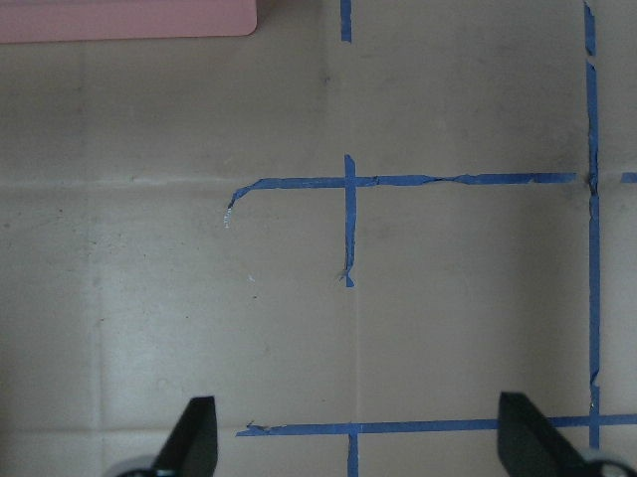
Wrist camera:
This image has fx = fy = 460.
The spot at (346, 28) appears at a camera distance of 44.4 cm.
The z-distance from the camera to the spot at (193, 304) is 44.7 cm.
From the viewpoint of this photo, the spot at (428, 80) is 44.6 cm away.
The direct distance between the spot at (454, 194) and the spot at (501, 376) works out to 18.5 cm.
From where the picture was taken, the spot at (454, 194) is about 44.9 cm away.
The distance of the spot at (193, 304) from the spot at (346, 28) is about 30.4 cm.
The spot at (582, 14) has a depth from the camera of 44.7 cm.
